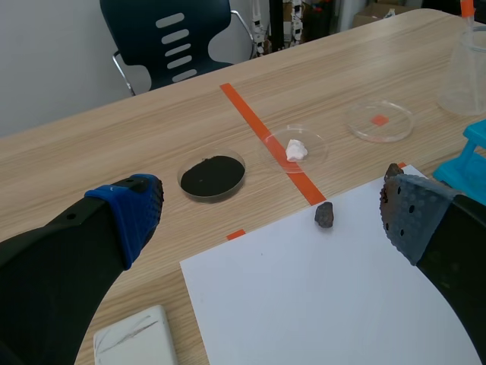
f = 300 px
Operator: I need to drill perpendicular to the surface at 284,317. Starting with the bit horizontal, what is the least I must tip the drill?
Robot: 89°
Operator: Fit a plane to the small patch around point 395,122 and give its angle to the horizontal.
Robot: 1°
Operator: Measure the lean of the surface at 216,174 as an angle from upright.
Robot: 87°
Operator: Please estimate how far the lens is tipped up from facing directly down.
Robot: 44°
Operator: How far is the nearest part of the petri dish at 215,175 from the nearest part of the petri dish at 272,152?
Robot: 26 mm
